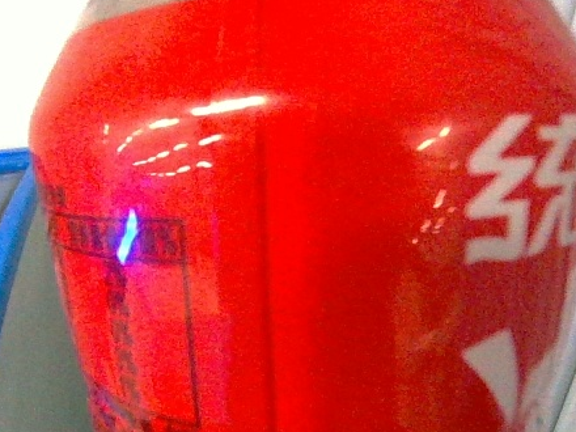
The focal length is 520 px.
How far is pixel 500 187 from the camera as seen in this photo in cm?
7.6

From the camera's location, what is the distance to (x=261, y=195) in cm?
6.6

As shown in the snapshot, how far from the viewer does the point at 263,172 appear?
6.6 centimetres

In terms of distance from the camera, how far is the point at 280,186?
0.066m

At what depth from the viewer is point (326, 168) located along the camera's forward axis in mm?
67

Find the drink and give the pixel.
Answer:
(324, 270)
